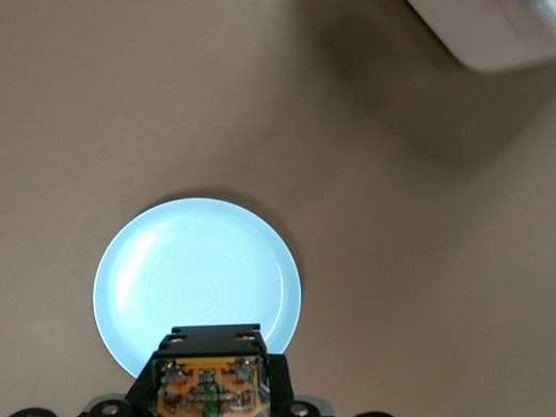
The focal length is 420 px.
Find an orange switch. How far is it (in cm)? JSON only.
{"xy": [208, 389], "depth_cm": 12.6}
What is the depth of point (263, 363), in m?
0.133
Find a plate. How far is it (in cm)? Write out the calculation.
Location: (197, 283)
Edge pixels: (93, 298), (296, 265)
Size in the image = √((296 − 93)² + (298 − 265)²) = 206 px
True size ≈ 18.2 cm
Distance from the camera = focal length × true size ÷ size in the image = 420 × 18.2 ÷ 206 = 37.1 cm
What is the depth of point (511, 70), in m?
0.381
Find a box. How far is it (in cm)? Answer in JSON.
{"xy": [495, 16], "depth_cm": 28.0}
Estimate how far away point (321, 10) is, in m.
0.357
